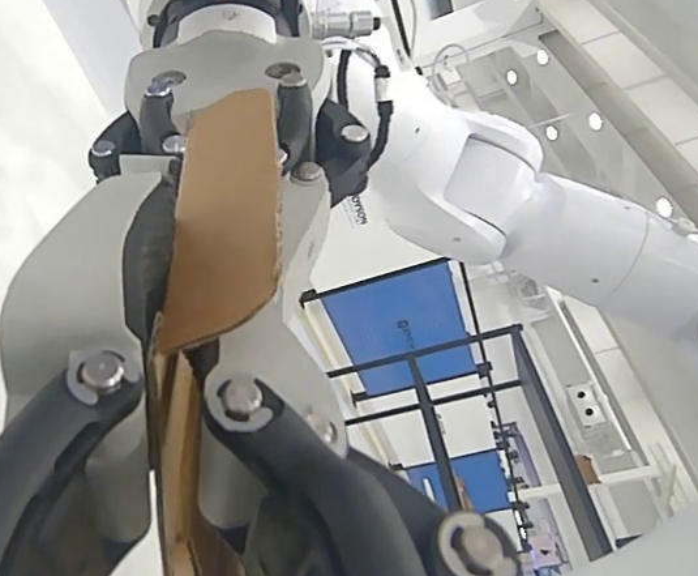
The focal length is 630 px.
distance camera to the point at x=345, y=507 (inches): 3.1
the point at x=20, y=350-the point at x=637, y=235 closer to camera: point at x=20, y=350
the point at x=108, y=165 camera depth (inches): 7.1
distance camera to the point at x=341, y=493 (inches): 3.2
